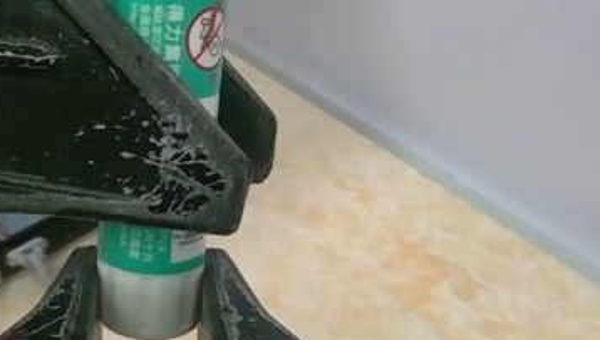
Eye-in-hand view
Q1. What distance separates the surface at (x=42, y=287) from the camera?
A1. It's about 58.3 cm away.

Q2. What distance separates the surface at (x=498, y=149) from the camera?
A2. It's about 69.0 cm away.

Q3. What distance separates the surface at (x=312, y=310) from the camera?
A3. It's about 59.5 cm away.

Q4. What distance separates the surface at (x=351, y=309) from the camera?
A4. It's about 60.1 cm away.

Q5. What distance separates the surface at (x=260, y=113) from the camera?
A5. It's about 13.2 cm away.

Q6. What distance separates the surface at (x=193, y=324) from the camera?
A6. It's about 10.1 cm away.

